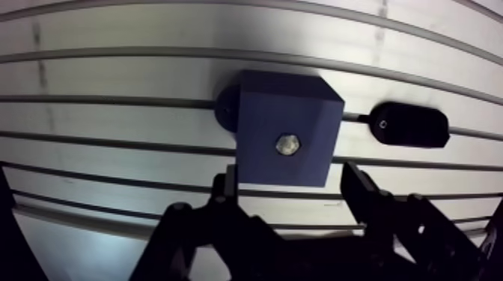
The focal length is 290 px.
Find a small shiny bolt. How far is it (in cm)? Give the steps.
Pixel: (287, 143)
Opposite edges: (276, 144), (300, 144)
Apparent size = 300 − 276 = 24 px
Actual size ≈ 1.8 cm
Depth = focal length × actual size ÷ apparent size = 290 × 1.8 ÷ 24 = 21.8 cm
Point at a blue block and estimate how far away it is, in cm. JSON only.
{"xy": [290, 104], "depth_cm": 19.5}
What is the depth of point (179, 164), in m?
0.302
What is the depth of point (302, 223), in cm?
33.9
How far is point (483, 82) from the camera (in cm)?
24.5
